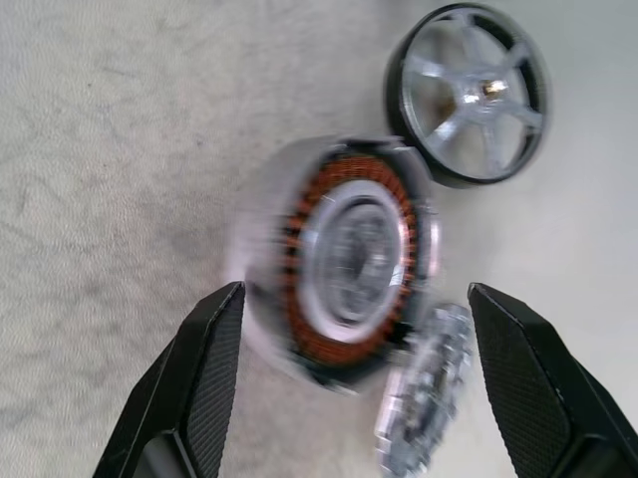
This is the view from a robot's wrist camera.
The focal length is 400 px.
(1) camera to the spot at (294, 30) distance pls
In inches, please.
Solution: About 6.1 in.
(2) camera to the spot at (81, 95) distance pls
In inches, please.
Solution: About 4.6 in.
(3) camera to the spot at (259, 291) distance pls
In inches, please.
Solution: About 4.4 in.
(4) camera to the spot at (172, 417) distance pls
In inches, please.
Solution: About 2.4 in.
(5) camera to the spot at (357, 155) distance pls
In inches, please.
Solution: About 4.7 in.
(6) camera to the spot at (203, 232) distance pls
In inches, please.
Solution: About 5.2 in.
